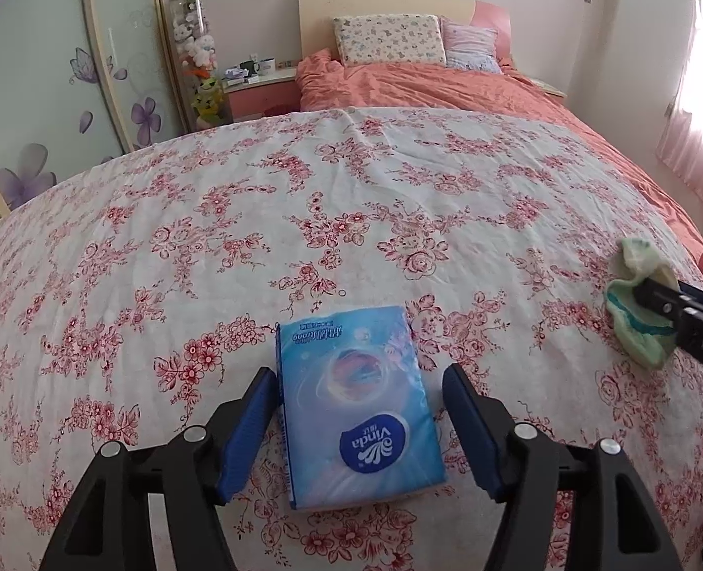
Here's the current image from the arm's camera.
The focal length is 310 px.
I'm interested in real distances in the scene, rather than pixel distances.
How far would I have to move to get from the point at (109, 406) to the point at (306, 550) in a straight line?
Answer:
Roughly 115 millimeters in a straight line.
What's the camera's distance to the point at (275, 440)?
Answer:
Looks like 110 millimeters.
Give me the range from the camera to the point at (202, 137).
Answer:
Looks like 298 millimeters.
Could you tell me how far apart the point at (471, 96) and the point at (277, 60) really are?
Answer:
The distance is about 1287 millimeters.
